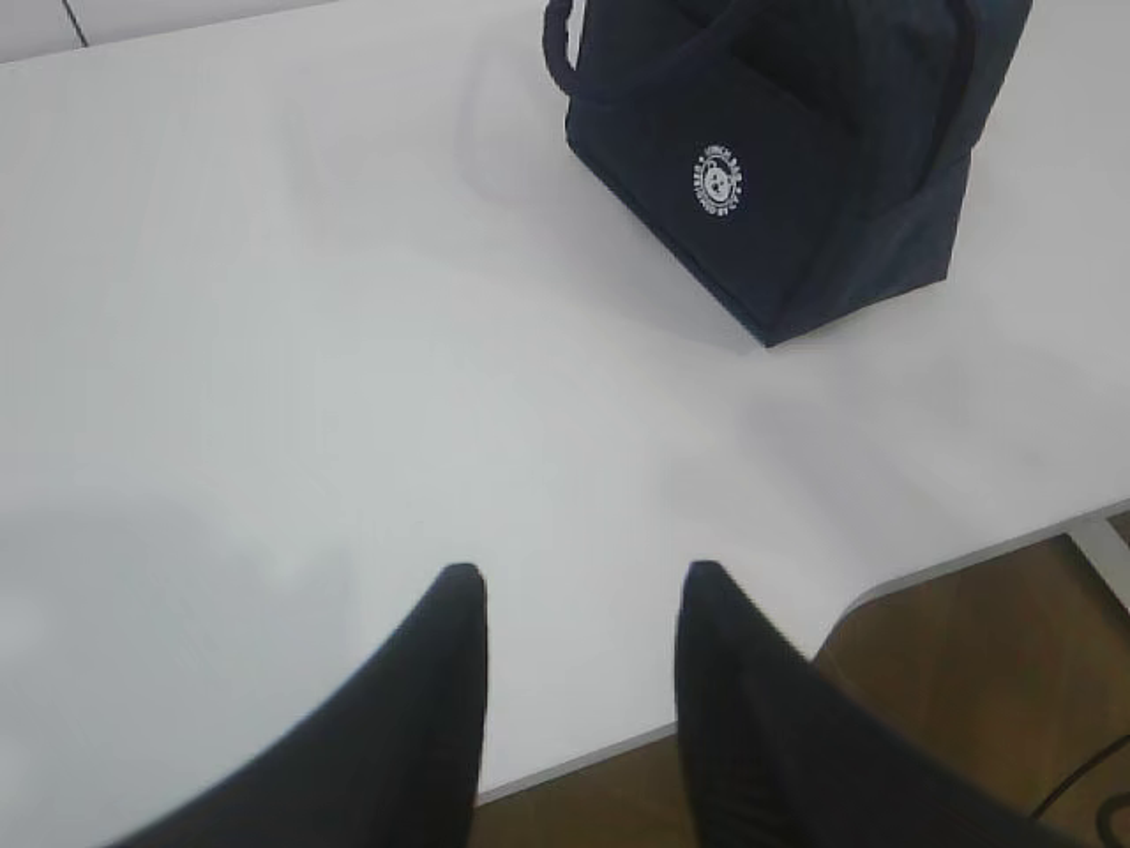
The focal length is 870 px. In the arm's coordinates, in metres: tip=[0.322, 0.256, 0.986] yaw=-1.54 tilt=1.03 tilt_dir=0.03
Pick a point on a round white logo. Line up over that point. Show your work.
Round white logo: at (721, 182)
Going straight down, the gripper lands: below the image
Error right in the image ≈ 0.072 m
Error up in the image ≈ 0.301 m
Image right, in the arm's axes = (cos(yaw), sin(yaw)) = (cos(-1.54), sin(-1.54)) = (0.031, -1.000)
Image up, in the arm's axes = (-sin(yaw), cos(yaw)) = (1.000, 0.031)
Move = error right × image right + error up × image up = 0.072 × (0.031, -1.000) + 0.301 × (1.000, 0.031) = (0.303, -0.063) m
Target = tip + move = (0.322, 0.256) + (0.303, -0.063) = (0.625, 0.193) m
Distance to move = √(0.303² + (-0.063)²) = 0.309 m
Lined up before moving (within 0.02 m)? 0.309 ≥ 0.02, so no
